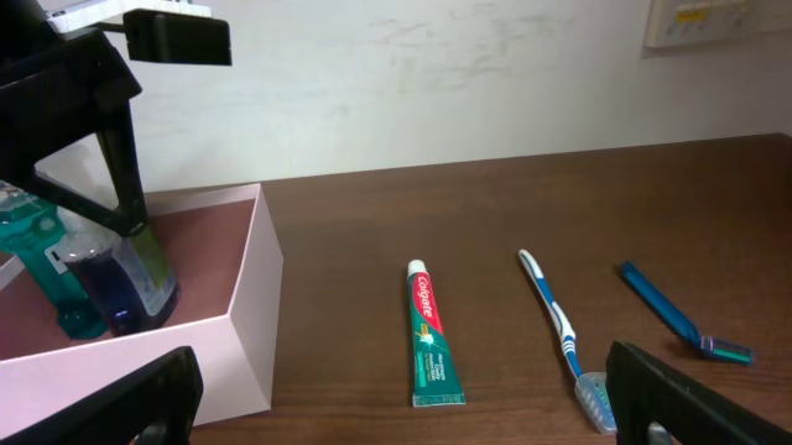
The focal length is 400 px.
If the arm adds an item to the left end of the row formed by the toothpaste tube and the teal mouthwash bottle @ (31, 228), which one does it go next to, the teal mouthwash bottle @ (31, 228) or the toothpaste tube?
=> The teal mouthwash bottle
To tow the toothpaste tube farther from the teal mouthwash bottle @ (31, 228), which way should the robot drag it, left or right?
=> Right
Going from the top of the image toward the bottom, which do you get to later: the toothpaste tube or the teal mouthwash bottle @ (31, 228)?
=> The toothpaste tube
